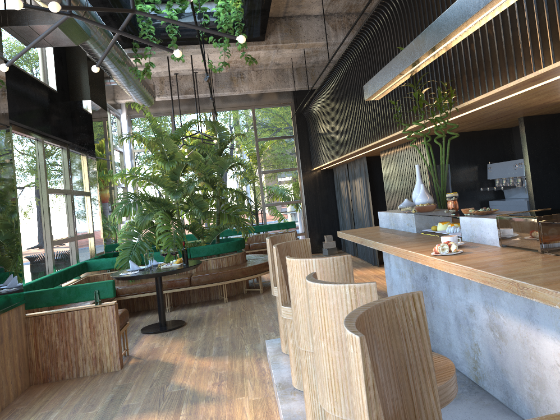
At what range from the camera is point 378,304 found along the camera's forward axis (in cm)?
141

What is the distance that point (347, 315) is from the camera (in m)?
1.32

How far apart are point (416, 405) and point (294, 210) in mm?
11014

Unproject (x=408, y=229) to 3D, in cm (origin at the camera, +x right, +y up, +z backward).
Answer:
(105, -16, -402)

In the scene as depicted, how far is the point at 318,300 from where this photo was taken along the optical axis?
1867mm

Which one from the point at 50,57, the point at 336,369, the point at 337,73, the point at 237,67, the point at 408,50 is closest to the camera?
the point at 336,369

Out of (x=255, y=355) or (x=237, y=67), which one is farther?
(x=237, y=67)

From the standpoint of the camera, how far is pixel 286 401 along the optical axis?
10.9 feet

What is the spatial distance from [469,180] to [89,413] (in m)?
4.82

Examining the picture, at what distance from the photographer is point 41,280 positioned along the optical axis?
6047mm

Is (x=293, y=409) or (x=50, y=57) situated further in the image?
(x=50, y=57)

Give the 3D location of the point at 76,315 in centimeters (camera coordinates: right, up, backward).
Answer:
(-189, -98, -498)

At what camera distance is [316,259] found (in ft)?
8.42

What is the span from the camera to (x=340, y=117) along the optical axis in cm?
859

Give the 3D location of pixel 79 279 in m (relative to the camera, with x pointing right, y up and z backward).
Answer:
(-2.80, -0.96, -7.45)

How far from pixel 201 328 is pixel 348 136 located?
388 centimetres

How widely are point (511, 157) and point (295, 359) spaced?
14.5 feet

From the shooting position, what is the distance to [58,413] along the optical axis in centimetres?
414

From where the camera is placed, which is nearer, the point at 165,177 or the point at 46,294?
the point at 46,294

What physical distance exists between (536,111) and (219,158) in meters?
5.23

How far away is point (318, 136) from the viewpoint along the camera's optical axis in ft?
36.1

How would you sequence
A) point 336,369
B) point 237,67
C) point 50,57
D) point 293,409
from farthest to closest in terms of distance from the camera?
point 237,67 > point 50,57 > point 293,409 > point 336,369

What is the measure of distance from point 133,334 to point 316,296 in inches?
199
